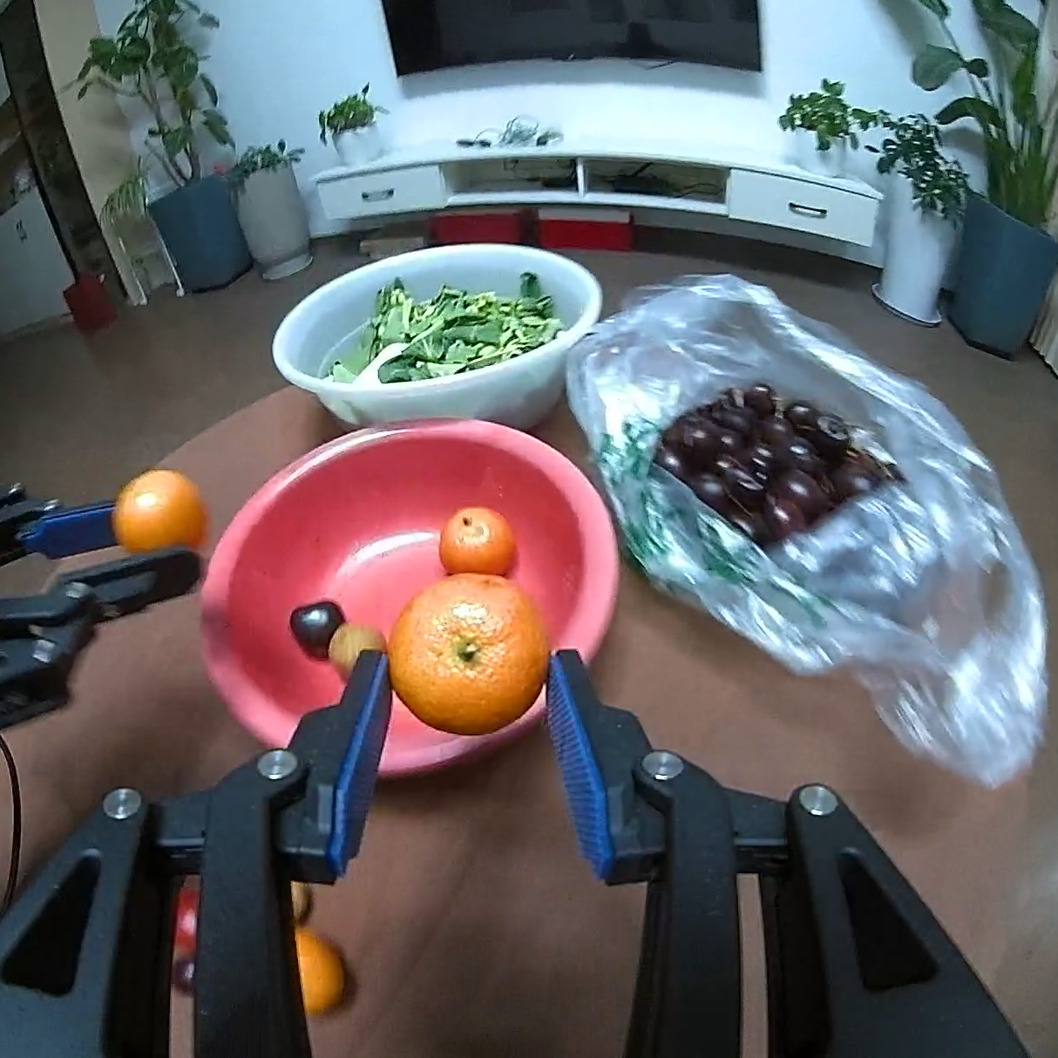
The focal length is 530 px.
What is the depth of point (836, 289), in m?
1.441
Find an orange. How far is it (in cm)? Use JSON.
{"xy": [466, 650], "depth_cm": 11.5}
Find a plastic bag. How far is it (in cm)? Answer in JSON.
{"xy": [912, 587], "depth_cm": 17.4}
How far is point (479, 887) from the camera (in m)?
0.182
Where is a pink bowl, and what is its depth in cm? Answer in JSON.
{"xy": [345, 525], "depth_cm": 29.9}
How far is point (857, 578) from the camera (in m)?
0.188
